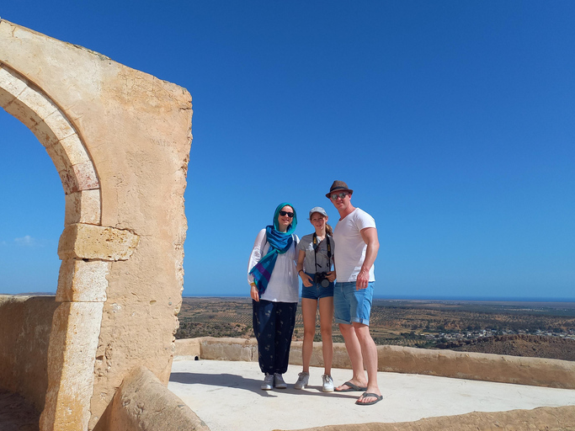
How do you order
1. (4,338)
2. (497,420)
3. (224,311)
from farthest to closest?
(224,311) > (4,338) > (497,420)

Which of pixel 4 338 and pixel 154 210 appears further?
pixel 4 338

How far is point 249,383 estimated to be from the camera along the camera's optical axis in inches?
172

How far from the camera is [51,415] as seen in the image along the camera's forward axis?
3128mm

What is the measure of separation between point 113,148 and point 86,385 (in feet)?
6.40

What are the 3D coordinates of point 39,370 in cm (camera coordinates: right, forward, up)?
(-249, 411, -156)

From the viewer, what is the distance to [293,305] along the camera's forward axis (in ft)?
13.6

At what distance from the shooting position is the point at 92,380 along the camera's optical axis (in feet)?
10.7

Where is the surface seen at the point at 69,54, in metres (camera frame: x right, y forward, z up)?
(-1.84, 3.45, 1.36)

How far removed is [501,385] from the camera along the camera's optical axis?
4411 millimetres

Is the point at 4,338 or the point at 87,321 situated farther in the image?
the point at 4,338

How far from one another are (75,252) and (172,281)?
2.83 ft

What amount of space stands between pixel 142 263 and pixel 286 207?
1528 millimetres

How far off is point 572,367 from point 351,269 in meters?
2.85

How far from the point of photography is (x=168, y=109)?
3.95 m

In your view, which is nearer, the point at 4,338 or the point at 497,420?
the point at 497,420

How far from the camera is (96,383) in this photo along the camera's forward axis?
3270 millimetres

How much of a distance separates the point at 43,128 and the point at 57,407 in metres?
2.19

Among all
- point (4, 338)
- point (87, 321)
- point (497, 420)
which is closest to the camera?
point (497, 420)

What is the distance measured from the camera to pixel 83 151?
135 inches

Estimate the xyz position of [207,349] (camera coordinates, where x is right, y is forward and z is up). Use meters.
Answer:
(-1.26, 6.41, -2.12)

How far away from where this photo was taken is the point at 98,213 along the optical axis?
3.44m

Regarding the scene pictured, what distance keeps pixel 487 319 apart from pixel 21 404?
134 ft
